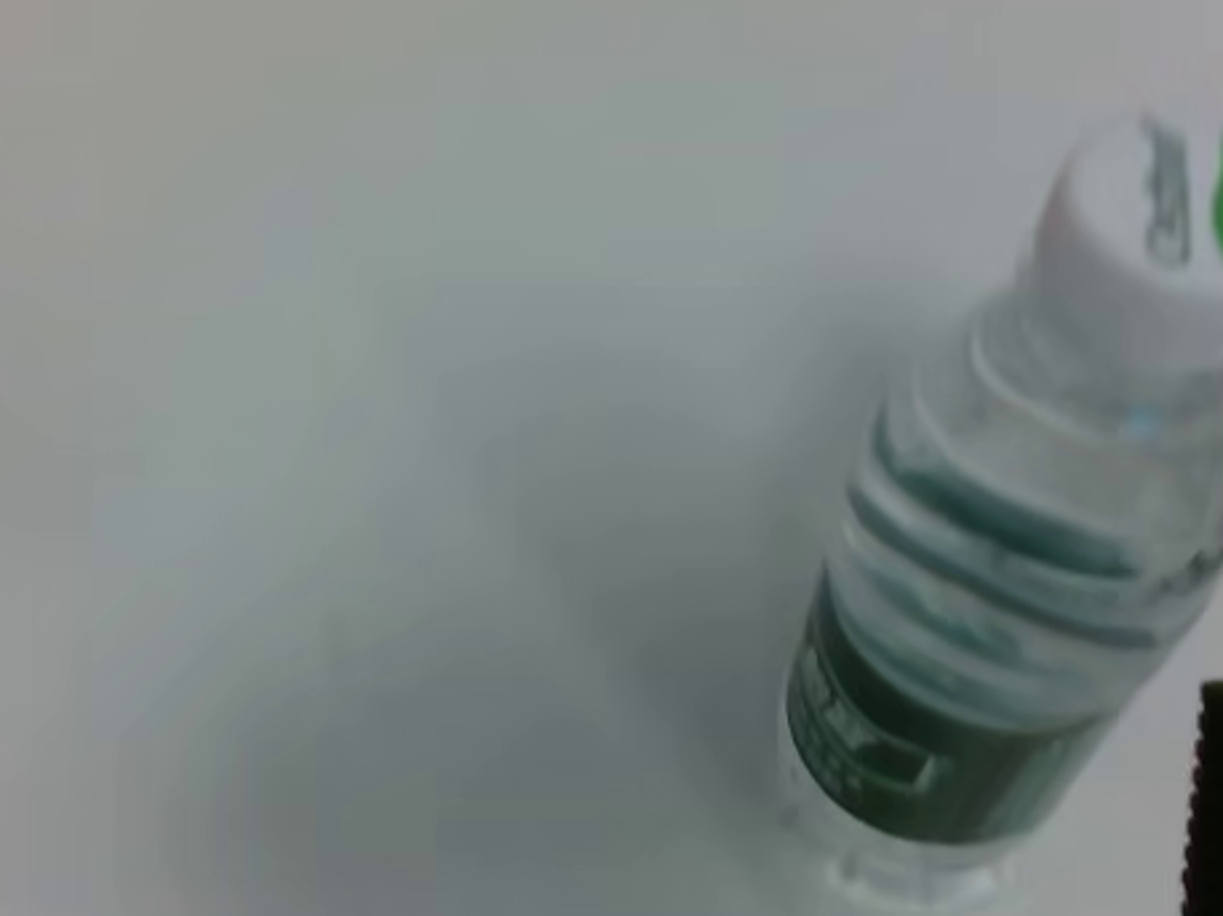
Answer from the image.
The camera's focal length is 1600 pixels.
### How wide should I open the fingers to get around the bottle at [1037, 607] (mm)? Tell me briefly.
From the image, the width of the bottle at [1037, 607] is estimated at 56mm.

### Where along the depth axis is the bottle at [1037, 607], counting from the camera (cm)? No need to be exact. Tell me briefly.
In camera coordinates, the bottle at [1037, 607] has a depth of 24cm.

